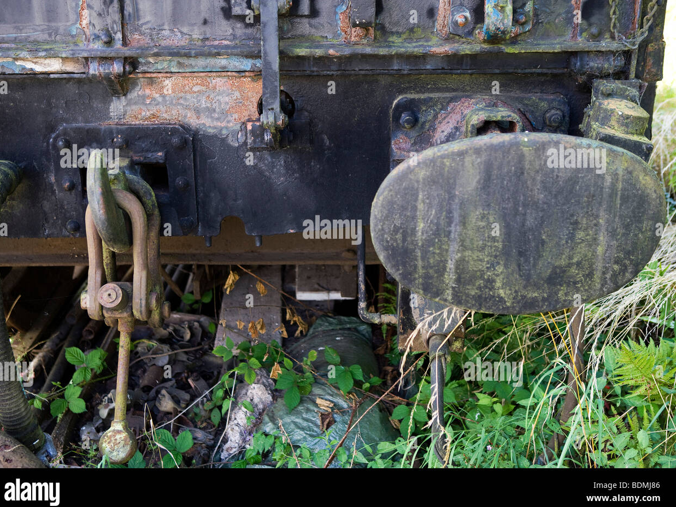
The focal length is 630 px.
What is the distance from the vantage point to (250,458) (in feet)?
7.01

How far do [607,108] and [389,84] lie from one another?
2.01 feet

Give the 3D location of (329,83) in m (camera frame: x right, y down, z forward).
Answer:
(-0.02, -0.51, 1.90)

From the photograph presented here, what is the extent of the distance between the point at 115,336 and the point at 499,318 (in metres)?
1.72

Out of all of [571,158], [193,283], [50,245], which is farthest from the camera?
[193,283]

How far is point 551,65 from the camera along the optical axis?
185 centimetres

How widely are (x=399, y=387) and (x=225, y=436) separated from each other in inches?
26.9

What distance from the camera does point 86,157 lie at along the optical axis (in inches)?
75.4

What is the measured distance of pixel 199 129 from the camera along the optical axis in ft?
6.33

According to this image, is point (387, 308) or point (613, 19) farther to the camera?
point (387, 308)

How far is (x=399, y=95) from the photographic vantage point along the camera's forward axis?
74.9 inches

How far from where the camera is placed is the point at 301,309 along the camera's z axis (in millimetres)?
2984

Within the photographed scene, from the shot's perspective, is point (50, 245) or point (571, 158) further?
point (50, 245)

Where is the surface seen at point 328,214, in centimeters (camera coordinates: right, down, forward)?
(-3, -12, 201)

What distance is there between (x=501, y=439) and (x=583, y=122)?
1.05 m

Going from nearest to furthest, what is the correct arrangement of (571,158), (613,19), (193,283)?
(571,158) → (613,19) → (193,283)

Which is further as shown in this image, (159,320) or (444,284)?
(159,320)

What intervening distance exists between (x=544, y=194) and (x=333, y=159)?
743 millimetres

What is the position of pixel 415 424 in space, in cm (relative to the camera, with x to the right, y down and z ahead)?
(28, 61, 227)

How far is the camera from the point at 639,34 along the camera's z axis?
1.80 meters

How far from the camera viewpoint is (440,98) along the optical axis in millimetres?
1879

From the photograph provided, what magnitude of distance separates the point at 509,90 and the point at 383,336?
1.41 m

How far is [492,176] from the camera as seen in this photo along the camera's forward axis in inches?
55.4
